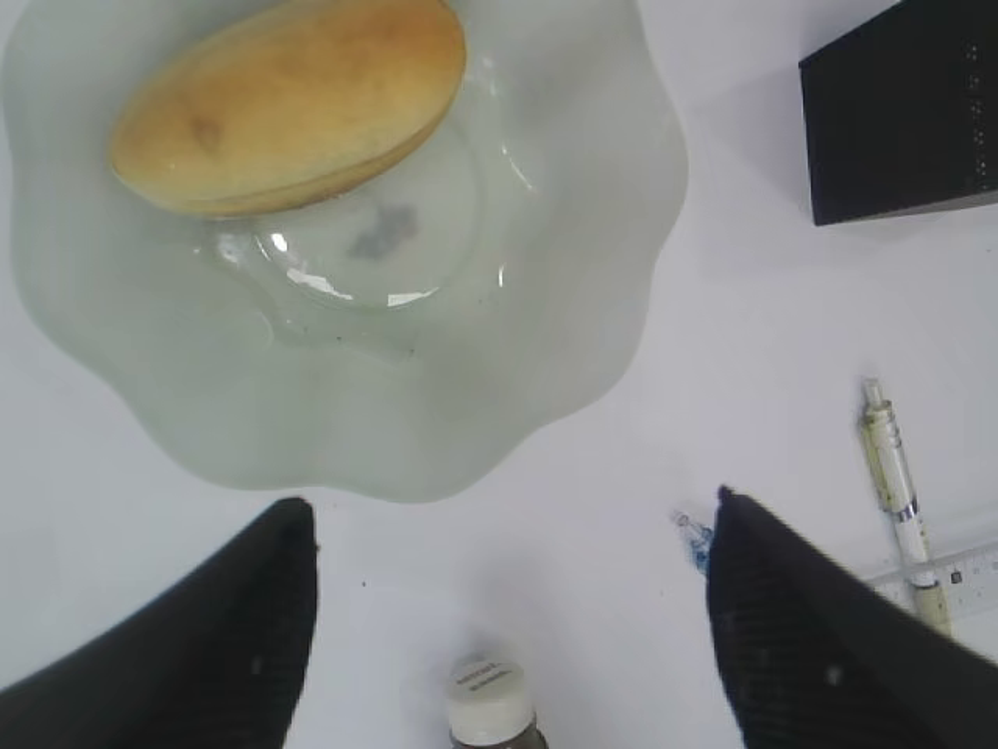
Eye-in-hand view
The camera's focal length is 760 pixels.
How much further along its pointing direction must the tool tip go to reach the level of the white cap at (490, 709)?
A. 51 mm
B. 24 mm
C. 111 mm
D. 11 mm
C
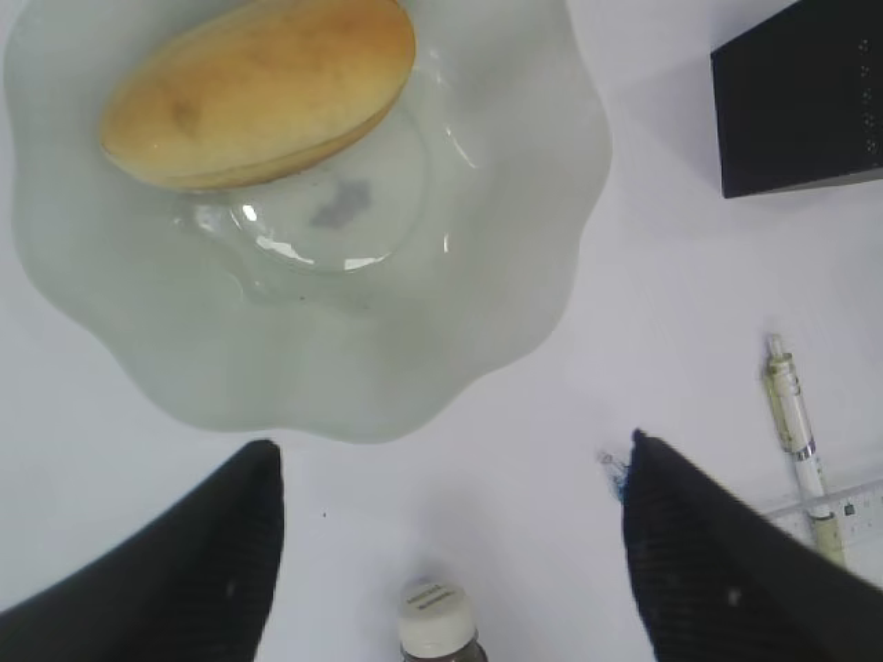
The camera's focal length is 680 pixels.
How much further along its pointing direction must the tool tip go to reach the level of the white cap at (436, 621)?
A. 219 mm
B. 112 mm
B
